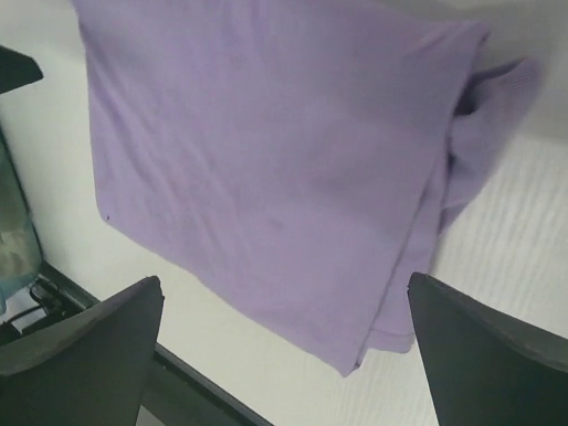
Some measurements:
the spot at column 456, row 102 camera range (m) ... 0.188
the spot at column 422, row 265 camera depth (m) ... 0.236
estimated depth of the spot at column 538, row 308 (m) ... 0.217
camera depth of the spot at column 363, row 337 (m) ... 0.290
d(the spot at column 363, row 337, the spot at column 456, row 102) (m) ... 0.171
Euclidean distance the spot at column 385, row 170 to the spot at column 422, row 265 (m) ... 0.058
distant one of the spot at column 385, row 170, the spot at column 428, row 97 ... spot at column 385, row 170
